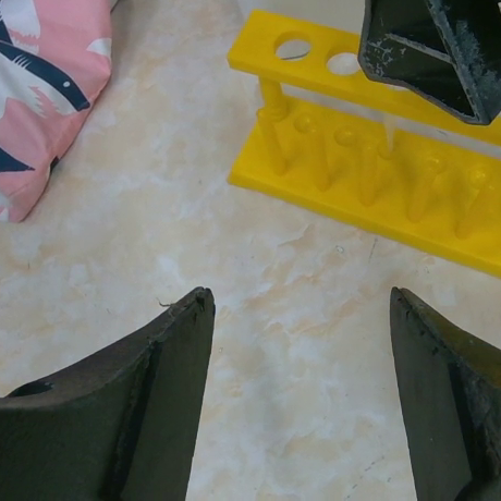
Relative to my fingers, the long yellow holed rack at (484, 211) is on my right.
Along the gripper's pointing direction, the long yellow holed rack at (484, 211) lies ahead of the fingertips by 12.8 cm.
